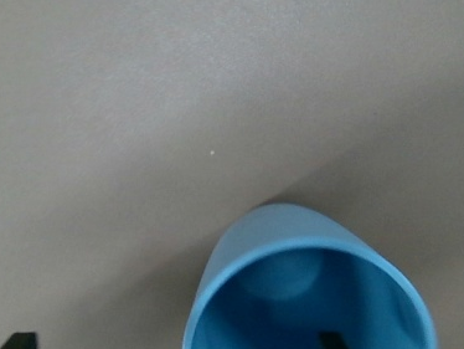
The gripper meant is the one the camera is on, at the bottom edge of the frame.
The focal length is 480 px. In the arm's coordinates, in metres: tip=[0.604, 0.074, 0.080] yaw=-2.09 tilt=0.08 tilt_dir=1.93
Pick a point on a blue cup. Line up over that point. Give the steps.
Blue cup: pixel (288, 277)
Spot straight below the gripper: (178, 343)
Gap right in the image ≈ 0.046 m
Gap up in the image ≈ -0.010 m (measured in the arm's xy plane; from this camera angle, the point appears above the landing spot)
Image right, in the arm's axes = (cos(yaw), sin(yaw)) = (cos(-2.09), sin(-2.09)) = (-0.496, -0.868)
Image up, in the arm's axes = (-sin(yaw), cos(yaw)) = (0.868, -0.496)
Move = gap right × image right + gap up × image up = 0.046 × (-0.496, -0.868) + (-0.010) × (0.868, -0.496) = (-0.031, -0.035) m
New position = tip + move = (0.604, 0.074) + (-0.031, -0.035) = (0.573, 0.039) m
Length of the move = √((-0.031)² + (-0.035)²) = 0.047 m
Lined up to begin with (within 0.02 m)? 0.047 ≥ 0.02, so no
